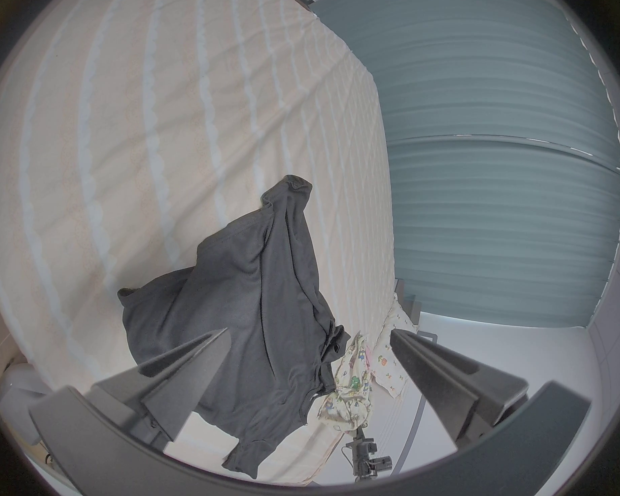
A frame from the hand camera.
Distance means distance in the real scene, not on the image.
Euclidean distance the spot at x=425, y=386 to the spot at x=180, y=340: 9.7 in
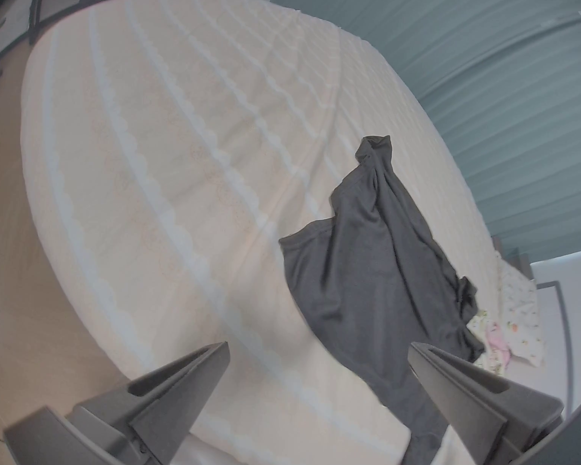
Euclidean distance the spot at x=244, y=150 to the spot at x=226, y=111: 2.5 in
